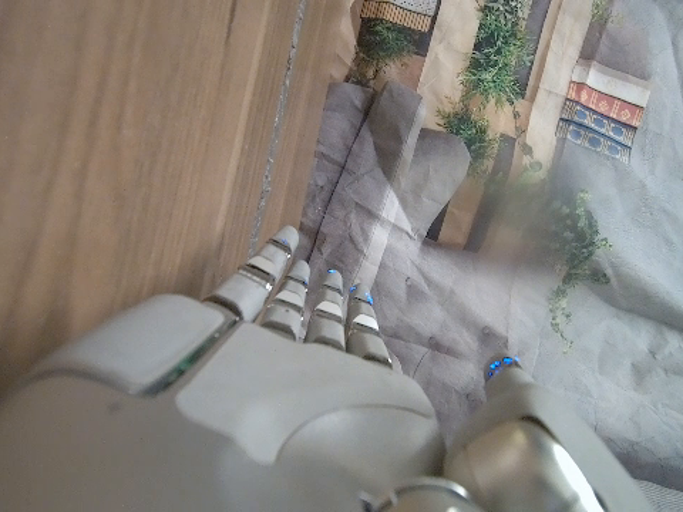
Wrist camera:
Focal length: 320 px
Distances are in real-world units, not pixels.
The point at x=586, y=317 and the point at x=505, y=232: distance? 8.3 inches
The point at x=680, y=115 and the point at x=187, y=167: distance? 31.3 inches
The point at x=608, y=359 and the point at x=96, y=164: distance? 28.8 inches
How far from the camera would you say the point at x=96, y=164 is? 3.8 inches
